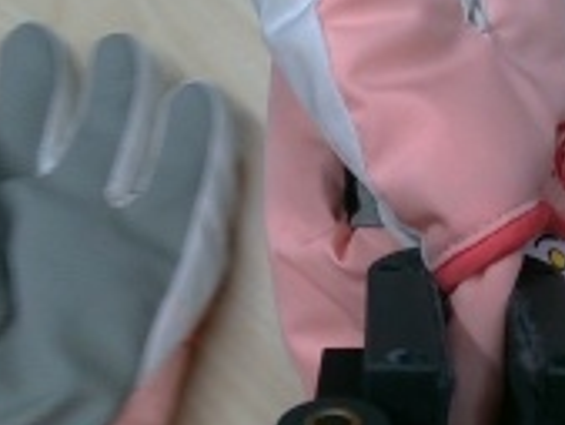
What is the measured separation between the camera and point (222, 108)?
0.787 ft

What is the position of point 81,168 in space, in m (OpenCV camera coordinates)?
(-0.060, -0.013, 0.234)

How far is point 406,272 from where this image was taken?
0.301ft

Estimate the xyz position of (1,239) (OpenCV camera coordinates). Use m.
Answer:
(-0.077, 0.008, 0.215)

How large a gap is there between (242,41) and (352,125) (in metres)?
0.199

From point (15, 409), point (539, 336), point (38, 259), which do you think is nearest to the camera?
point (539, 336)

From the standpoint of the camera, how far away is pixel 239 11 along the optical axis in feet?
0.954

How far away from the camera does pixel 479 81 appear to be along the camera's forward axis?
0.090 metres

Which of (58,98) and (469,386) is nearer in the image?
(469,386)

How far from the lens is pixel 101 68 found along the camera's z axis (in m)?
0.252

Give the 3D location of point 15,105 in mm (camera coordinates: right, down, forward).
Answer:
(-83, -34, 247)

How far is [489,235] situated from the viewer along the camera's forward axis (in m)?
0.088

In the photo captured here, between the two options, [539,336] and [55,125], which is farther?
[55,125]

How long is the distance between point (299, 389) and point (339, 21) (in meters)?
0.143

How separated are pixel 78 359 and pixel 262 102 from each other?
0.115 m

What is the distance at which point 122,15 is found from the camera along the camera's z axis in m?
0.301

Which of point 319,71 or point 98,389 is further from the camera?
point 98,389

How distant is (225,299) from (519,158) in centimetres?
15.4

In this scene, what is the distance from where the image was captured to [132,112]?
24.3 cm

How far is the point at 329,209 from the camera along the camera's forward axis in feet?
0.389

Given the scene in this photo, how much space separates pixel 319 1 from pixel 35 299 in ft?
0.461

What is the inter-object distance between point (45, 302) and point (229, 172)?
0.067 m

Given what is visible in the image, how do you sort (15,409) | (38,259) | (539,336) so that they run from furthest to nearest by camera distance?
(38,259)
(15,409)
(539,336)
